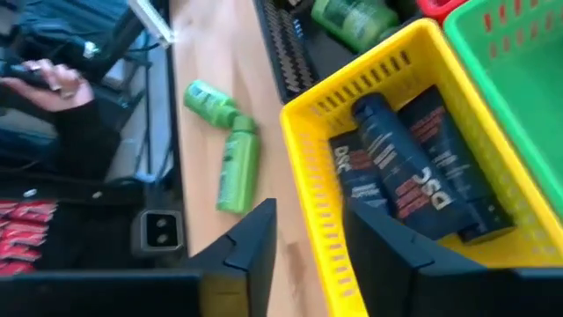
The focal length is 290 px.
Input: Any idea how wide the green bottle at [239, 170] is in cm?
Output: 3.5 centimetres
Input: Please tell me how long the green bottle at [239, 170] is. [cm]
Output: 9.8 centimetres
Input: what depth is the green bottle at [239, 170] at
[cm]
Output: 27.9 centimetres
